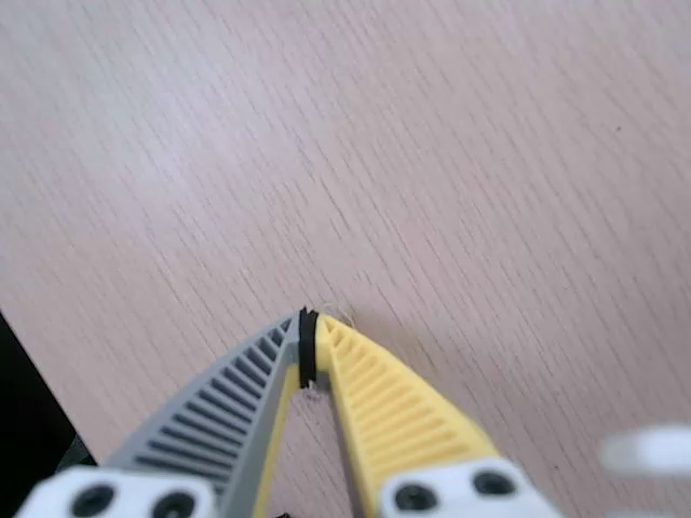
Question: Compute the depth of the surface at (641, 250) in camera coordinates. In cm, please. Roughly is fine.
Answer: 12 centimetres.

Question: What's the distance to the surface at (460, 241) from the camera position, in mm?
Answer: 130 millimetres.

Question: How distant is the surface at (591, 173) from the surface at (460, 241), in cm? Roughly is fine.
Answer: 4 centimetres.

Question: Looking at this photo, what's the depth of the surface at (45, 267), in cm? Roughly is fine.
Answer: 15 centimetres.

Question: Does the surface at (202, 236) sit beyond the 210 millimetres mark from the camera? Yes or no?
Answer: No.

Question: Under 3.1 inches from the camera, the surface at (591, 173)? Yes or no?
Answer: No.

